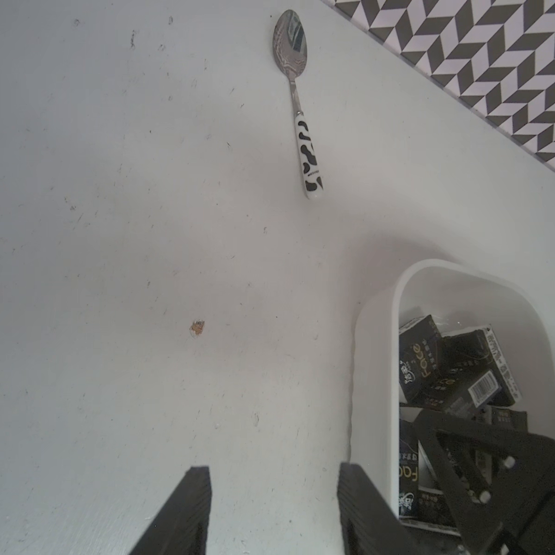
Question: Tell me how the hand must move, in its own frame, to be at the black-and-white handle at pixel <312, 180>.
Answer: 2.3 in right / 1.6 in up / 9.4 in forward

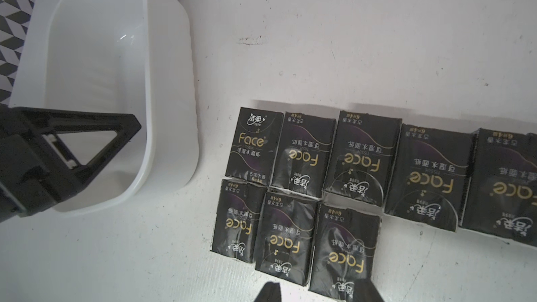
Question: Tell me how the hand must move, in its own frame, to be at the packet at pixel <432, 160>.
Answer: 3.3 in right / 0.8 in up / 2.8 in forward

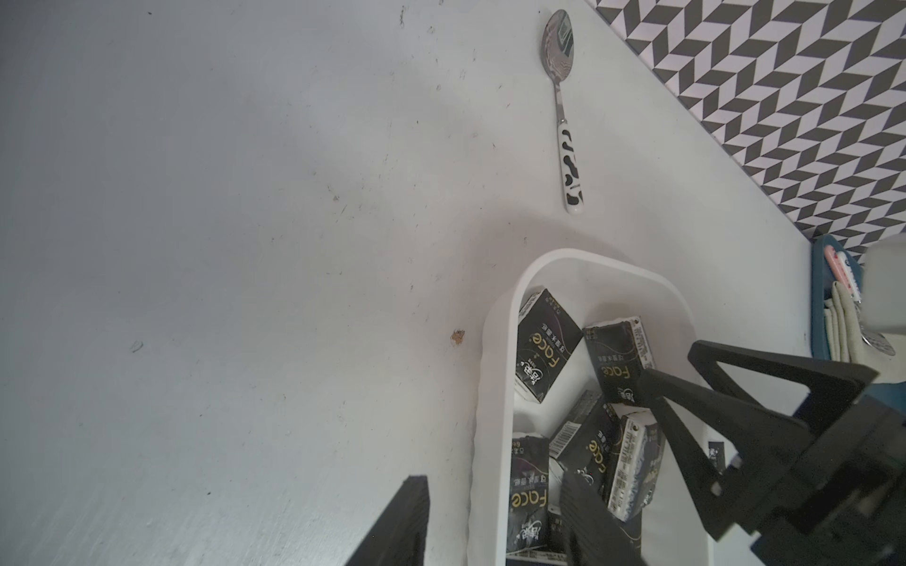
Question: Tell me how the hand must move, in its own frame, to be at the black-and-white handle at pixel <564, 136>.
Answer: 3.6 in right / 3.0 in up / 10.7 in forward

